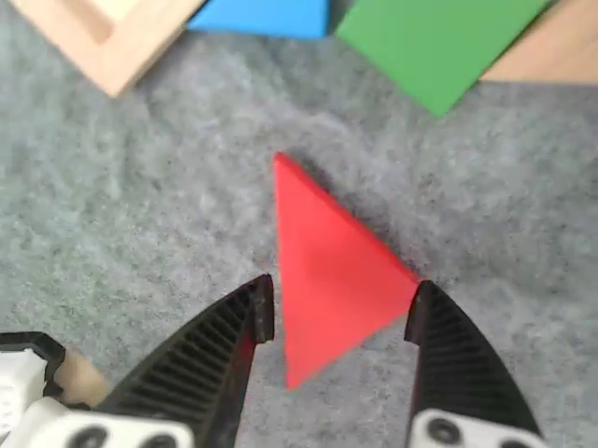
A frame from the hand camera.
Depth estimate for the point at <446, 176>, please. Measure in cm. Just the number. 13.5
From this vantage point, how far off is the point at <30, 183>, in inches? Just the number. 5.8
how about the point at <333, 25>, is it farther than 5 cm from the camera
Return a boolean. True
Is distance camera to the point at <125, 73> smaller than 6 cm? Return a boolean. False
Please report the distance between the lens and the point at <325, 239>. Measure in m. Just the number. 0.139
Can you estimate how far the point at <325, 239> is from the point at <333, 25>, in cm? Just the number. 6.3
